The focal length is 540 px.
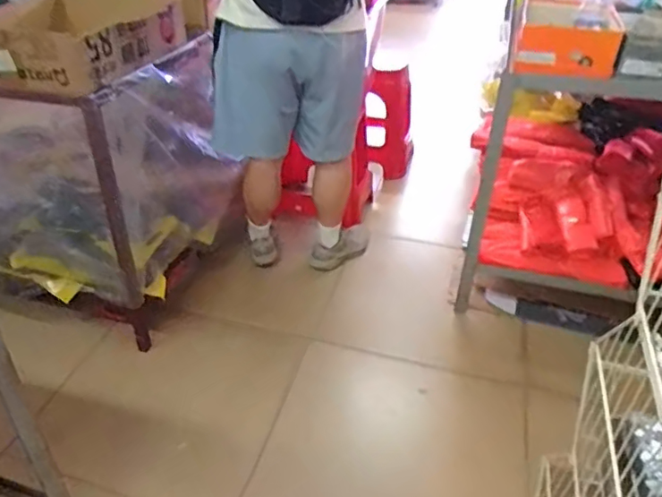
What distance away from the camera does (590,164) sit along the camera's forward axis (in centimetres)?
187.1

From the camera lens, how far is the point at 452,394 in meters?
1.479

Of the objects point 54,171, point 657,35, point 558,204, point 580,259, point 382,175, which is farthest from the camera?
point 382,175

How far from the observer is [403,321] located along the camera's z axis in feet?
5.921

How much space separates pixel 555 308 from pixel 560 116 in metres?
0.894

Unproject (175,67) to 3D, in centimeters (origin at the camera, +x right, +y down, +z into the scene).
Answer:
(-42.7, -49.7, 145.5)

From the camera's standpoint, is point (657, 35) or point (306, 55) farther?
point (306, 55)

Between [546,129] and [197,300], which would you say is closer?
[197,300]

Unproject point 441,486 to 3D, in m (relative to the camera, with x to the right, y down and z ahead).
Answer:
(0.264, 0.574, 1.320)

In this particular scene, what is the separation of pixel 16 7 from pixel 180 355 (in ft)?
3.636

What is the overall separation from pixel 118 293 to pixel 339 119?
81.0cm

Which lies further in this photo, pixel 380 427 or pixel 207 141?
pixel 207 141

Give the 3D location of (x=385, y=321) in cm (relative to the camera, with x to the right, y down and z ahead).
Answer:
(17.8, 24.3, 182.2)

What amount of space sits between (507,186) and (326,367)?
872 millimetres

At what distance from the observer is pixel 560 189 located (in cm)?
179.7

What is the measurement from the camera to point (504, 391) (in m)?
1.453

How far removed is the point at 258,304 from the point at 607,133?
1438 mm

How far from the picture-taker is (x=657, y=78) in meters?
1.222

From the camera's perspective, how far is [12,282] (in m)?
1.524

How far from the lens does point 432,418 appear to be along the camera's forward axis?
1.443 m

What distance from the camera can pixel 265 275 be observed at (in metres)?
1.888

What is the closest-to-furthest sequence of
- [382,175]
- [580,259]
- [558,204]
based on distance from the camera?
[580,259], [558,204], [382,175]

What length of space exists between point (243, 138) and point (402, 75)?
89.6 centimetres
